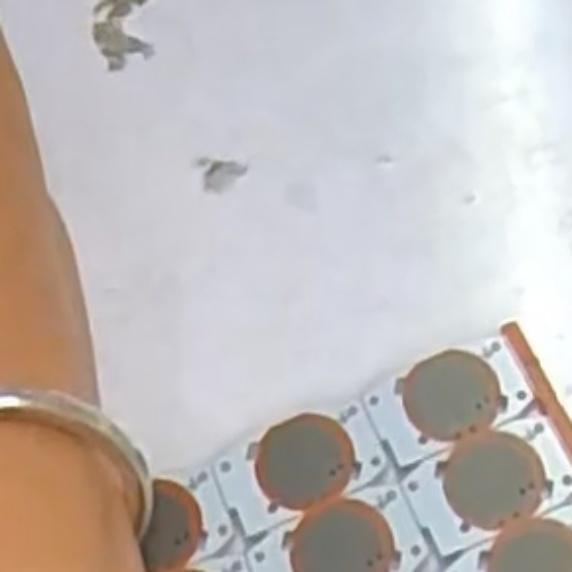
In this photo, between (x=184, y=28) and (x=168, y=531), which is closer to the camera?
(x=168, y=531)

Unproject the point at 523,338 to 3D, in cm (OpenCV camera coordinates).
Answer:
(4.7, 1.0, 24.4)

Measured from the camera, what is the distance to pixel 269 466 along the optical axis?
24.0 cm

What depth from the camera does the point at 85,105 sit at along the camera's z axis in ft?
0.959

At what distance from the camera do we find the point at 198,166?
0.279m

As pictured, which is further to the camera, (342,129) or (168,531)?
(342,129)

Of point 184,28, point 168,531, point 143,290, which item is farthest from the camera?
point 184,28

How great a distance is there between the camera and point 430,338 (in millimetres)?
249

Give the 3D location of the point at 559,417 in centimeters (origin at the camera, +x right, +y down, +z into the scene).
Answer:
(5.2, 2.5, 23.7)

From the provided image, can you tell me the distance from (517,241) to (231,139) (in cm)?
6.9

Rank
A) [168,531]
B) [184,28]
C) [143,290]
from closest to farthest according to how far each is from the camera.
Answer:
1. [168,531]
2. [143,290]
3. [184,28]

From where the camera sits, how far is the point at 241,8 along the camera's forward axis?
11.92 inches

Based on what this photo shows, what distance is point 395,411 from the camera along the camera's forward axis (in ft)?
0.791

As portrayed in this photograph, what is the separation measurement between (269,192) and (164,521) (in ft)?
0.251

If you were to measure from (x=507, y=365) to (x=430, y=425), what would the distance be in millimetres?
19

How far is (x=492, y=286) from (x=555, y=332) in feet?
0.053

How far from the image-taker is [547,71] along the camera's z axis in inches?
11.07

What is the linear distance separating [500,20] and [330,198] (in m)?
0.064

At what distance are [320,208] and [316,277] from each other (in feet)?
0.057

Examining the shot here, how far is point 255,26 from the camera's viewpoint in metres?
0.299

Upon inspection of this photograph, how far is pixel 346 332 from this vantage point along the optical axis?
9.88 inches

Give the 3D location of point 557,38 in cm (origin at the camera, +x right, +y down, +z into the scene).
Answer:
(6.4, -5.8, 28.6)

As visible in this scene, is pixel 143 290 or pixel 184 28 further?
pixel 184 28
